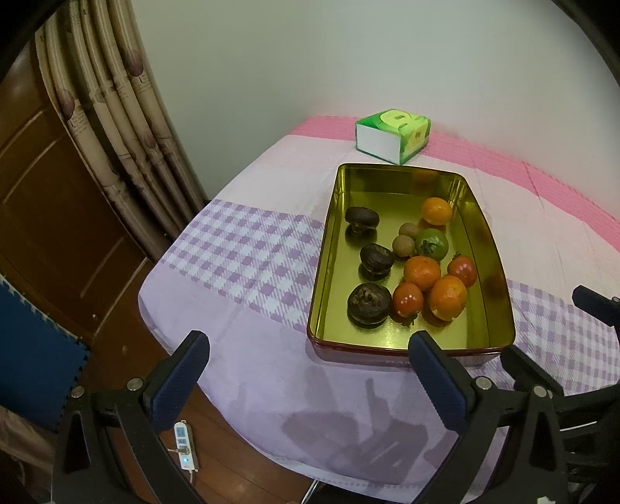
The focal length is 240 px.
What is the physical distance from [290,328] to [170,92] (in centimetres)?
101.0

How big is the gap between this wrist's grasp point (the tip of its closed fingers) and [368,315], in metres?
0.09

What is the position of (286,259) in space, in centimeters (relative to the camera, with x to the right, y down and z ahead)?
(-2.5, -0.5, 27.2)

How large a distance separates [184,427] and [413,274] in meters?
0.85

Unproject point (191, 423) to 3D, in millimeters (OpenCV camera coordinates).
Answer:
(-408, 557, 625)

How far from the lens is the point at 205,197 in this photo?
3.717ft

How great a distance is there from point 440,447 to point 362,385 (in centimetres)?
9.5

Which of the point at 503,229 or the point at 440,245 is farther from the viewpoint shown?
the point at 503,229

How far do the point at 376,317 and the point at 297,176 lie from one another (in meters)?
0.27

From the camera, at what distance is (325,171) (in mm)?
378

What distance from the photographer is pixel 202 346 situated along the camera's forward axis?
0.10 metres

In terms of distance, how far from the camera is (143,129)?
0.69 m

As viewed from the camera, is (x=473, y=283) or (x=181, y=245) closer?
(x=473, y=283)

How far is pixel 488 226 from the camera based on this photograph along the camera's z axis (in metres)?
0.20

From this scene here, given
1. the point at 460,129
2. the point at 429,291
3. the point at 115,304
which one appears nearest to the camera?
the point at 429,291

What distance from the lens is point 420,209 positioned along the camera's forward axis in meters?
0.29

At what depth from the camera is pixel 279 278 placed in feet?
0.85

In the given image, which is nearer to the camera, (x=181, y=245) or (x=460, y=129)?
(x=181, y=245)

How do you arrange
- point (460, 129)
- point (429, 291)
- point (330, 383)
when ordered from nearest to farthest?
point (330, 383) < point (429, 291) < point (460, 129)

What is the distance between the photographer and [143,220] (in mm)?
848

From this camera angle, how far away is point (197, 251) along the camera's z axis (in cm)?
30.6

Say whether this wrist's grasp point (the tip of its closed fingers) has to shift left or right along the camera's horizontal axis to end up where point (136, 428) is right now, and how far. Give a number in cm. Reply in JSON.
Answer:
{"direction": "left", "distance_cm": 4.8}

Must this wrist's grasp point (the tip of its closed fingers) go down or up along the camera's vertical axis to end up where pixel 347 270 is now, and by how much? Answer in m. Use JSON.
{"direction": "up", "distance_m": 0.028}

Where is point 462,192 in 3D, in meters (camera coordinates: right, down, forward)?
(0.208, -0.097, 0.264)

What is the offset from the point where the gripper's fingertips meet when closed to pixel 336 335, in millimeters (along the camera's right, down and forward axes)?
(26, 31, 81)

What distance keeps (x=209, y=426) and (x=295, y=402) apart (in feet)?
2.28

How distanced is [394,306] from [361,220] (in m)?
0.10
